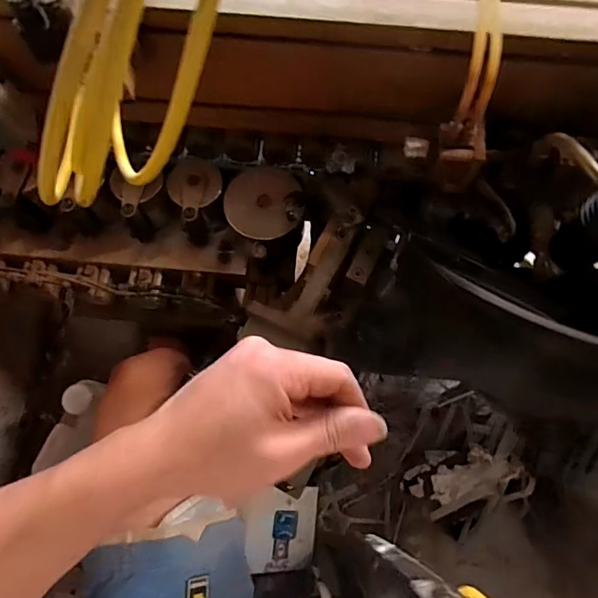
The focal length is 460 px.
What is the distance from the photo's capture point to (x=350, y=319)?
22.07 inches

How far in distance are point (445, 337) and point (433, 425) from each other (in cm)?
32.9

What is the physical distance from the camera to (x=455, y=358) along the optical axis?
561 millimetres

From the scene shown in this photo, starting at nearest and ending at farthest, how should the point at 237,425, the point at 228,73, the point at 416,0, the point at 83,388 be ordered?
the point at 237,425 → the point at 416,0 → the point at 228,73 → the point at 83,388

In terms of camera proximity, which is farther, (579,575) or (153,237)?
(579,575)

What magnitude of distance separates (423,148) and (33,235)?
51.3 cm

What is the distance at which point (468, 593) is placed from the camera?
29.9 cm

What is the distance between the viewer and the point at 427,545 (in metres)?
0.735

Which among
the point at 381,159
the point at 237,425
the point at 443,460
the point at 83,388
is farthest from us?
the point at 443,460

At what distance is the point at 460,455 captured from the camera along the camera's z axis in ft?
2.402

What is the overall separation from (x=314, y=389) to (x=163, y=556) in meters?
0.322

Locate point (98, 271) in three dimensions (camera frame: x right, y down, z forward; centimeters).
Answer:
(-27.0, -3.6, 61.7)

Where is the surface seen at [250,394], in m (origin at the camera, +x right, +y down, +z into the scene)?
(-0.026, 0.052, 0.247)

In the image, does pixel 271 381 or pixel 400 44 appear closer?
pixel 271 381

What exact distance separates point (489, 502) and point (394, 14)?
673 mm

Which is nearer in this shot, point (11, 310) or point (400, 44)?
point (400, 44)

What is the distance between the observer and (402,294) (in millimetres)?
555

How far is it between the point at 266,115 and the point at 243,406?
365 mm

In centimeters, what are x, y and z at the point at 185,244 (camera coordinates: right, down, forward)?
(-15.5, -7.4, 62.2)

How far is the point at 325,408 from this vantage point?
0.274 metres

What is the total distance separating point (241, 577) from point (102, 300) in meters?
0.393

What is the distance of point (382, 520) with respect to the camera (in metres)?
0.762

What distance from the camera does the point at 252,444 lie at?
9.82 inches
